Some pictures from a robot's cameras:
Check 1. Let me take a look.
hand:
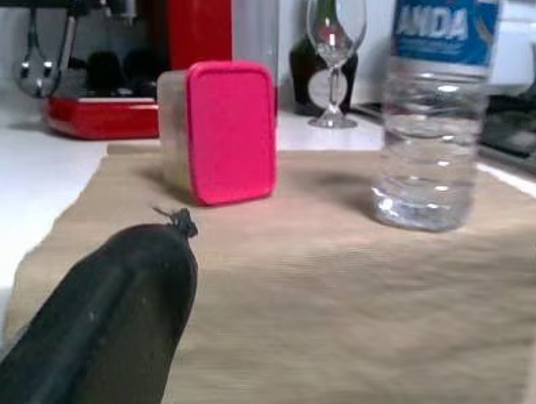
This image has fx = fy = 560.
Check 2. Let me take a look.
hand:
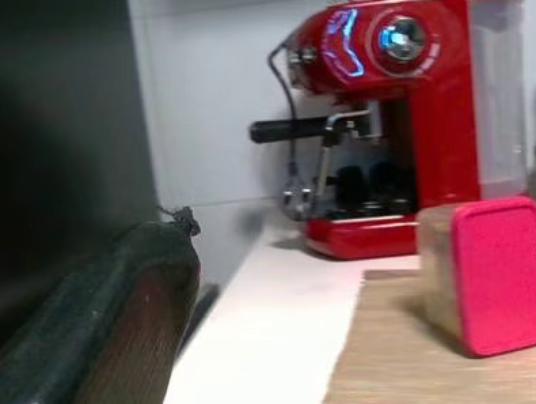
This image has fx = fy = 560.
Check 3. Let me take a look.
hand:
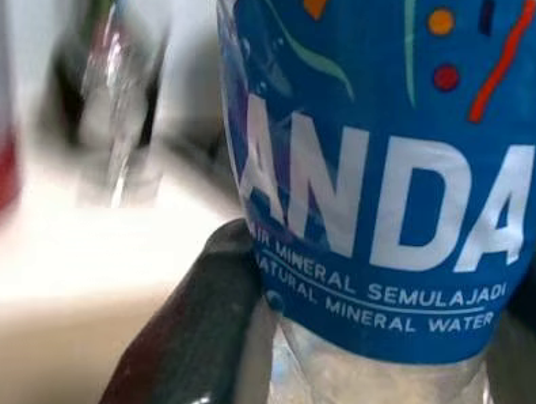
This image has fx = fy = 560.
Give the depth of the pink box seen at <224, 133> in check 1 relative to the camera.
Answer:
35.5 cm
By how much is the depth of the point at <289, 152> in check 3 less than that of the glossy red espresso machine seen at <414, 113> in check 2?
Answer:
49.5 cm
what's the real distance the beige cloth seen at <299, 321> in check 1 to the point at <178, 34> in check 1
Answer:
38.1 cm
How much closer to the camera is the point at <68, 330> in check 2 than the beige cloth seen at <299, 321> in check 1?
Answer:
23.2 cm
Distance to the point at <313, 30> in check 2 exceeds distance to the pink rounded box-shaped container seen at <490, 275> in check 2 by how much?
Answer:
25.8 cm
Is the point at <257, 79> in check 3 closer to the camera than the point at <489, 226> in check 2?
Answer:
yes
